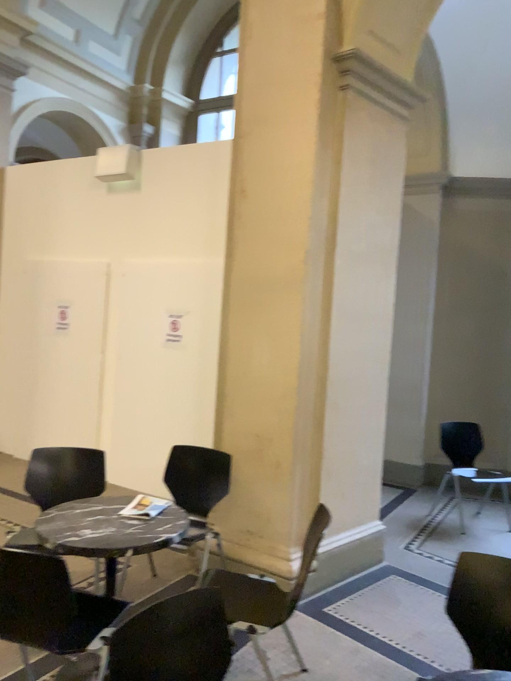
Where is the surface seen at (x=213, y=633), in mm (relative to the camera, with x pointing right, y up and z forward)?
(-127, -857, 1656)

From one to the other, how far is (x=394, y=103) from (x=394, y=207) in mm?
650

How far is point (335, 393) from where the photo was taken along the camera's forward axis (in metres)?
3.58

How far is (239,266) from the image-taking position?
11.7 feet

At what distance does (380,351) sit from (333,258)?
755 mm

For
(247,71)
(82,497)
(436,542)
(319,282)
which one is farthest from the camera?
(436,542)

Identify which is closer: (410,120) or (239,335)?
(239,335)

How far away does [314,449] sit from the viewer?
349 cm

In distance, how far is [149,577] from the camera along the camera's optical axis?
3.38 m

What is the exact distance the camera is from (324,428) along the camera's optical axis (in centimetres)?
358

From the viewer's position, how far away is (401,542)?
4242mm

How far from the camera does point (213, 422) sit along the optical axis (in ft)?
15.3

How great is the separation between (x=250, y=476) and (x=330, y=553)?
70 cm

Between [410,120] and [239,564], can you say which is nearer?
[239,564]

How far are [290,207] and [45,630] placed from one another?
8.09 ft

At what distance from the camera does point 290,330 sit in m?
3.38

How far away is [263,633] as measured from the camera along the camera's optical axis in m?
2.92

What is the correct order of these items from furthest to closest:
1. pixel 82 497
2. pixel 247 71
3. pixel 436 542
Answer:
pixel 436 542
pixel 247 71
pixel 82 497

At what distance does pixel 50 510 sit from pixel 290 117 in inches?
98.7

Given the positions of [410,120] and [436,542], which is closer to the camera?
[410,120]

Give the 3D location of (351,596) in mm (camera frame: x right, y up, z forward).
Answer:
(557, -1513, 3348)

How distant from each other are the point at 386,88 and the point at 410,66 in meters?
0.37

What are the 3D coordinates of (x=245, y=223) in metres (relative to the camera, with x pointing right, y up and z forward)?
(-0.07, 0.72, 3.55)
